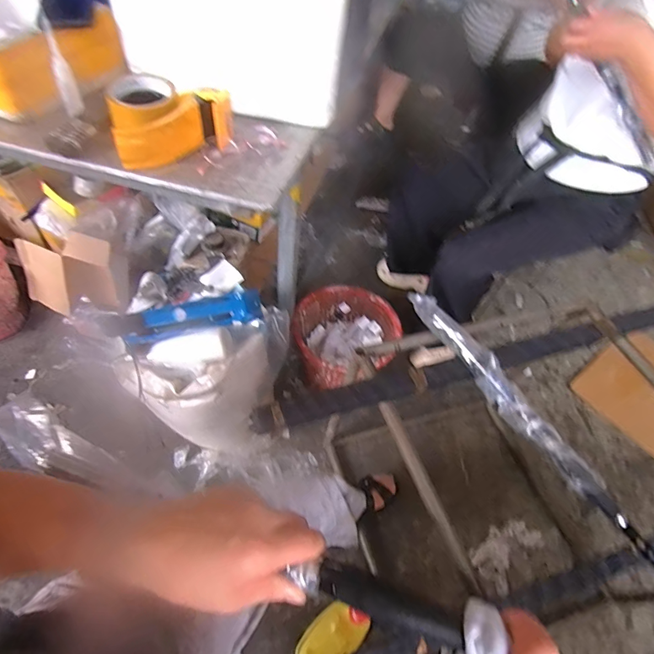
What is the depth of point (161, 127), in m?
0.538
